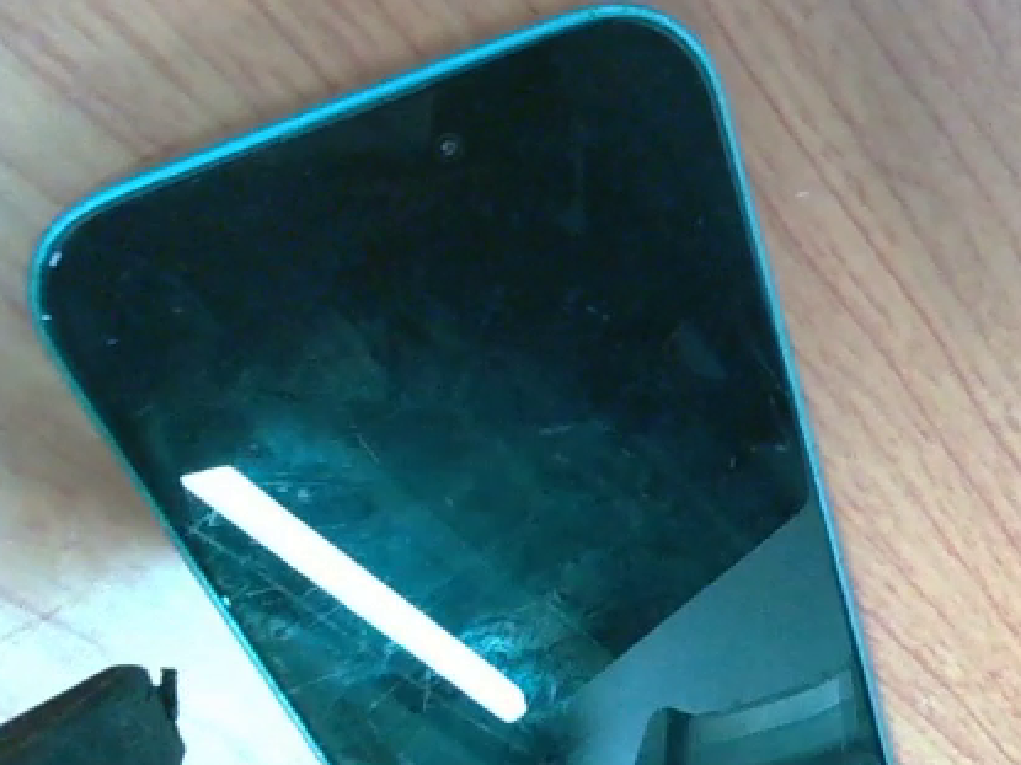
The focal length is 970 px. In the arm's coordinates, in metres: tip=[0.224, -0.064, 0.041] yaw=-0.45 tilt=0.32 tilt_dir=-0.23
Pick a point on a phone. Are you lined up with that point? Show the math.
Phone: at (429, 355)
Spot straight below the gripper: (562, 585)
Error right in the picture: about -0.014 m
Error up in the picture: about 0.032 m
Picture right, in the arm's axes = (cos(yaw), sin(yaw)) = (cos(-0.45), sin(-0.45)) = (0.900, -0.435)
Picture up, in the arm's axes = (-sin(yaw), cos(yaw)) = (0.435, 0.900)
Move = error right * picture right + error up * picture up = -0.014 * (0.900, -0.435) + 0.032 * (0.435, 0.900) = (0.001, 0.035) m
Goal = tip + move = (0.224, -0.064) + (0.001, 0.035) = (0.225, -0.029) m
Length of the move = sqrt(0.001^2 + 0.035^2) = 0.035 m
Lined up (within 0.02 m)? 0.035 >= 0.02, so no
